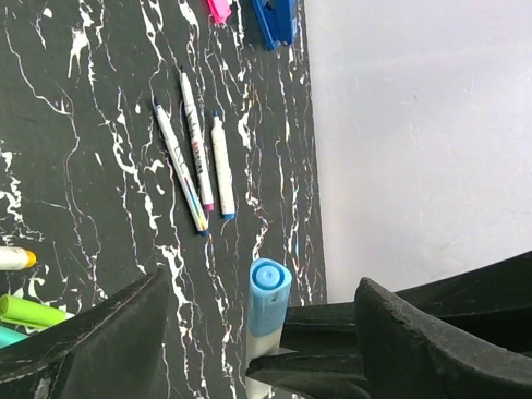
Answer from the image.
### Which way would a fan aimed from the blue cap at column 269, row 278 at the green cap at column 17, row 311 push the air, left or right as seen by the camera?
Left

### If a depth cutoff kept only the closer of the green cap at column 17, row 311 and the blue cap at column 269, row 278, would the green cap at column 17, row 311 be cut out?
Yes

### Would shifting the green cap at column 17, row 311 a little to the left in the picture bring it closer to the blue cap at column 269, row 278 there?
No

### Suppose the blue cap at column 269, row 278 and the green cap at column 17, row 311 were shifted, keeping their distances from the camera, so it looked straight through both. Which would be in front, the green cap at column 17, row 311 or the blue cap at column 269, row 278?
The blue cap

